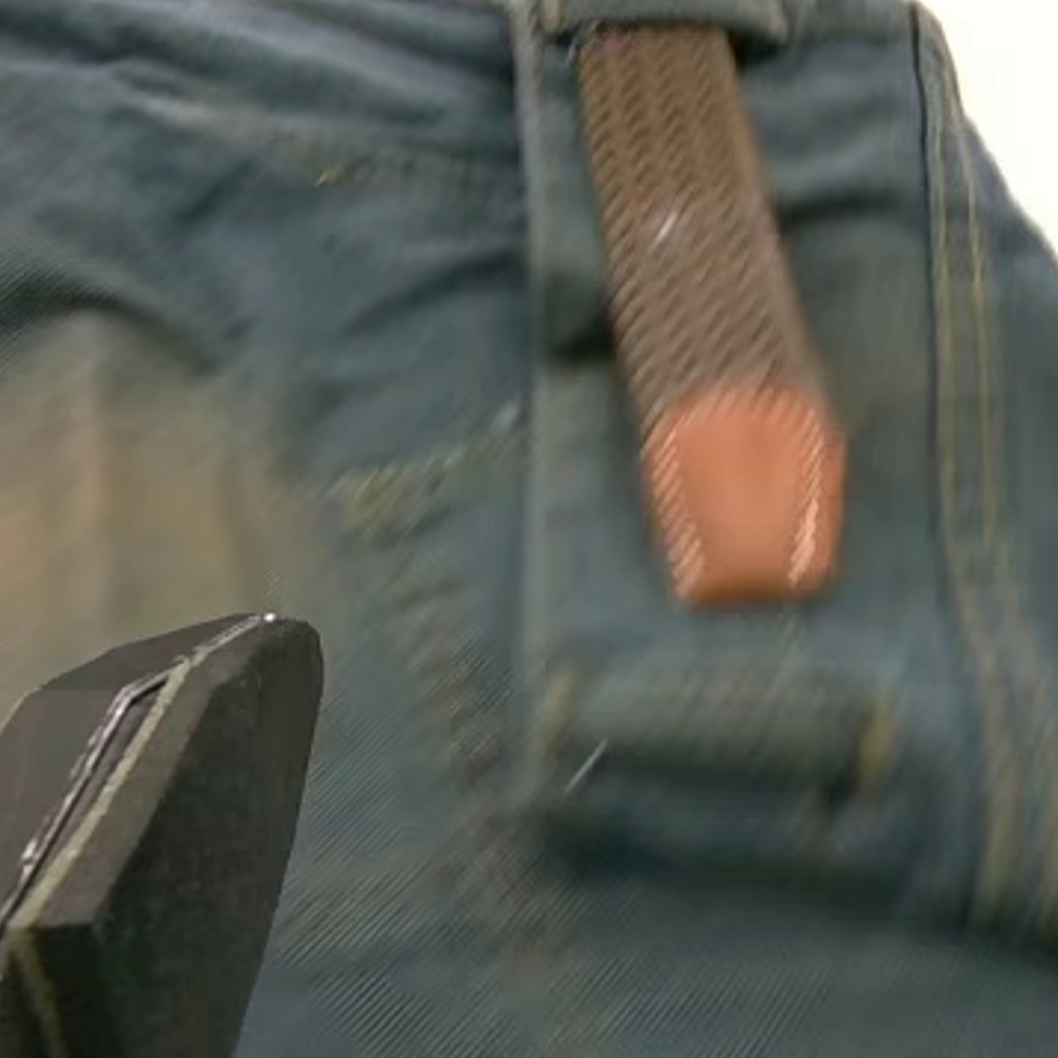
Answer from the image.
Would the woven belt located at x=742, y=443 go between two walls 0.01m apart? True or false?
False
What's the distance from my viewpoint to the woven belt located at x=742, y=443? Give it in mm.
192mm
